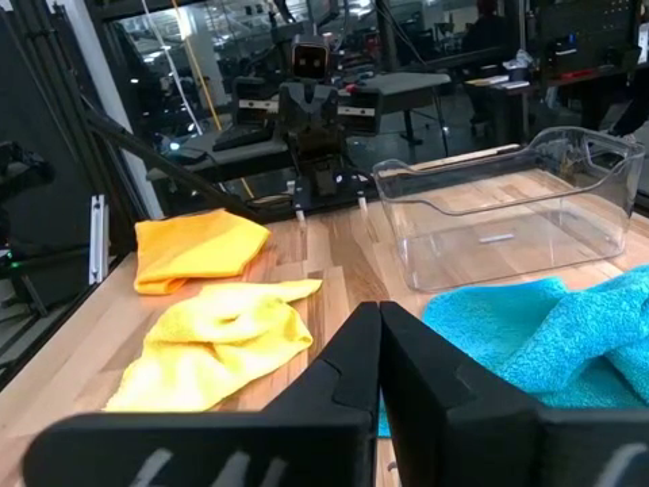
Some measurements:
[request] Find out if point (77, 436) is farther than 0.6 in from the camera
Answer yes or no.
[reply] Yes
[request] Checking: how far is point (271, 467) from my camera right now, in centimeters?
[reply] Approx. 3.6 cm
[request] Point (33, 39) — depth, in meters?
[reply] Approx. 0.653 m
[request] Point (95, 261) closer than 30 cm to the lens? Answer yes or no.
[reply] No
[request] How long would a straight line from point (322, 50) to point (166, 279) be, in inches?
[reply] Approx. 14.0 in
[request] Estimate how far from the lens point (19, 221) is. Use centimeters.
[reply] Approx. 77.2 cm
